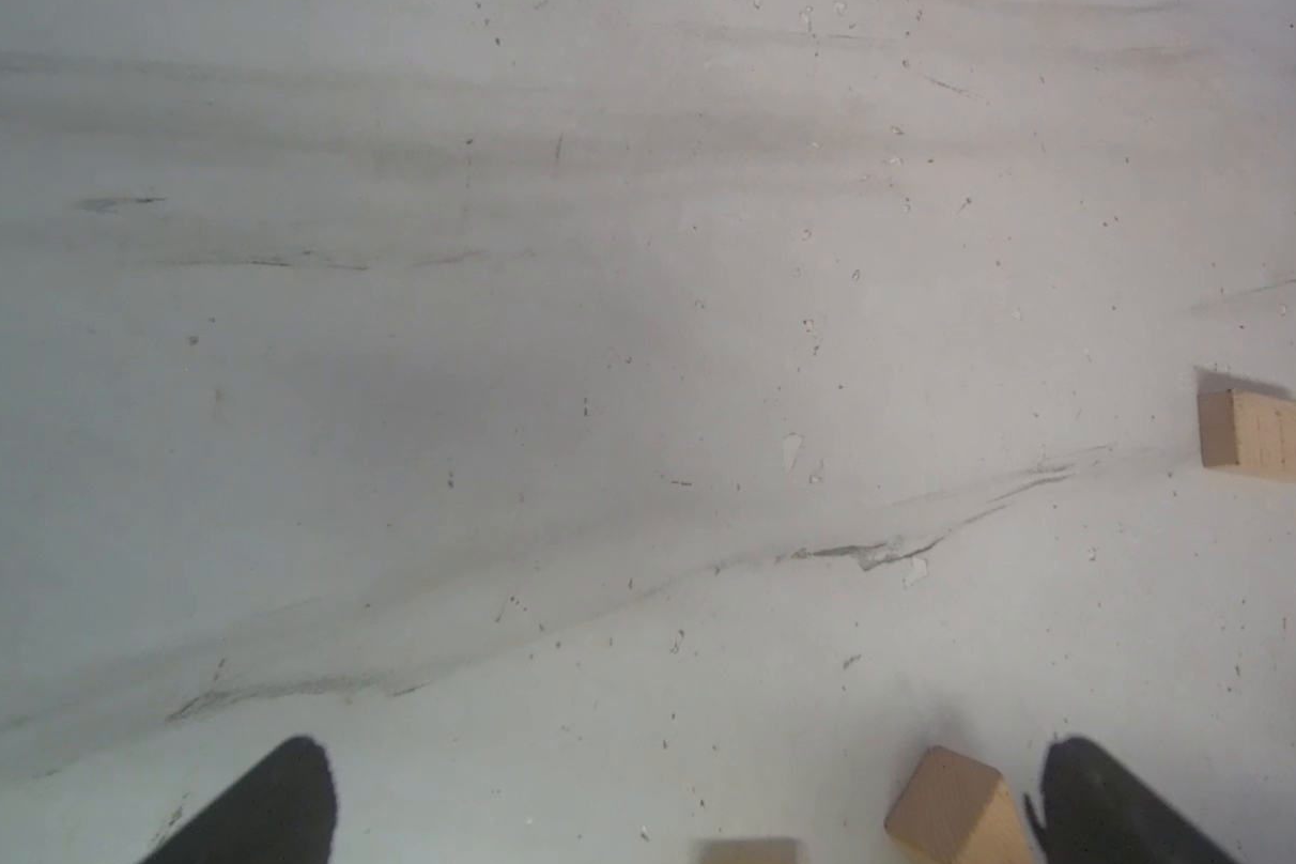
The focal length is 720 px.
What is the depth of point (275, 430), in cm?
16.6
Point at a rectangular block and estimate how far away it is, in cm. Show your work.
Pixel: (1264, 436)
Endpoints: (1259, 476), (1274, 397)
Span in the image = √((1274 − 1259)² + (476 − 397)²) = 80 px
Physical span ≈ 3.1 cm
Depth = focal length × physical span / span in the image = 720 × 3.1 / 80 = 27.9 cm
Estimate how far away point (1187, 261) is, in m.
0.29
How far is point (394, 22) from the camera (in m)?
0.19
